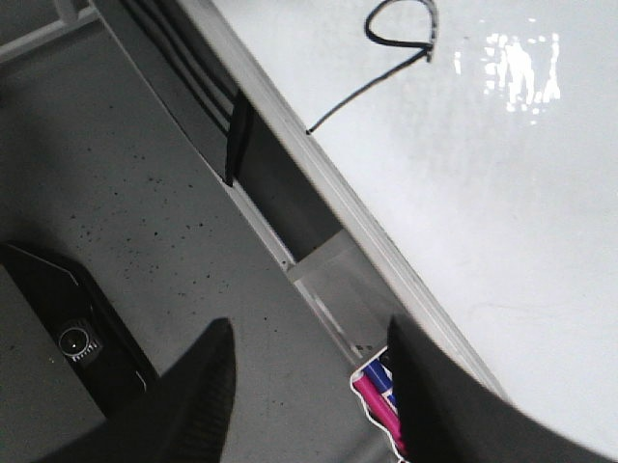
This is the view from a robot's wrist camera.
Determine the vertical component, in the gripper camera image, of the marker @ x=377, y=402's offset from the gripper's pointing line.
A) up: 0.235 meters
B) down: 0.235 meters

B

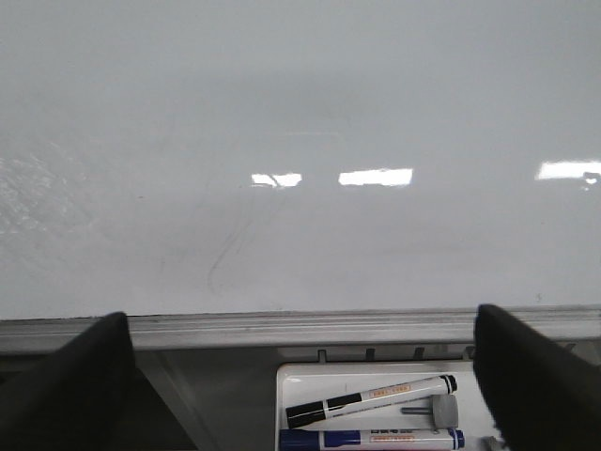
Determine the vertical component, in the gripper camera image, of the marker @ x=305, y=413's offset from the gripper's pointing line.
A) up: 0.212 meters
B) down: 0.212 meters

B

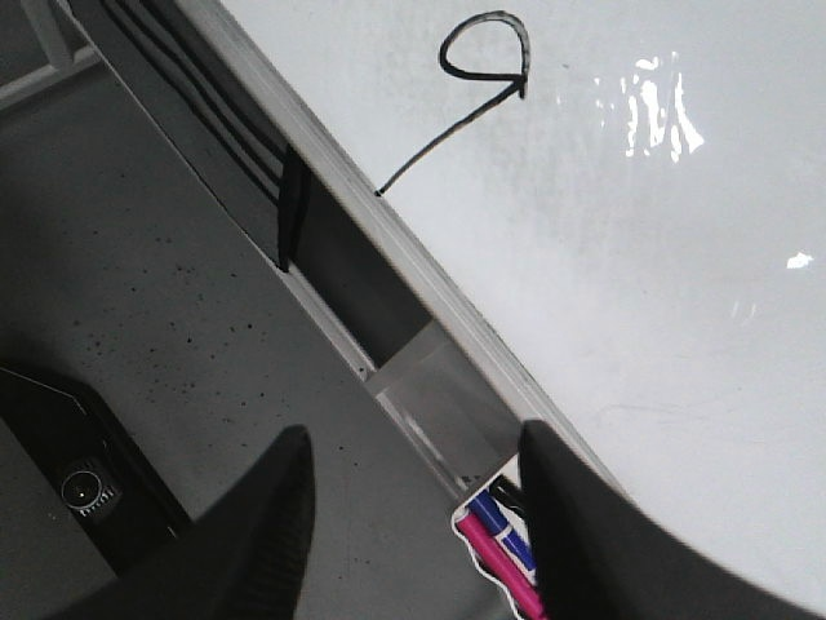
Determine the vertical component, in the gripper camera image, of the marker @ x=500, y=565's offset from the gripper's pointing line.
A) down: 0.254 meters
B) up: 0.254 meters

A

